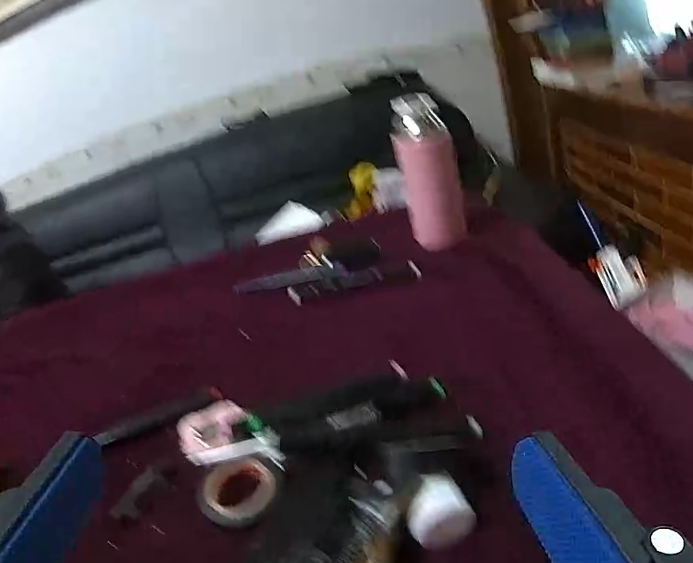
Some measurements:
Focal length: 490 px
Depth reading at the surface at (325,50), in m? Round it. 1.6 m
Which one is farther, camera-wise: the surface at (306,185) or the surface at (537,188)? the surface at (306,185)
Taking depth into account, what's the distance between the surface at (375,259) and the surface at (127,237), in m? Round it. 1.2 m
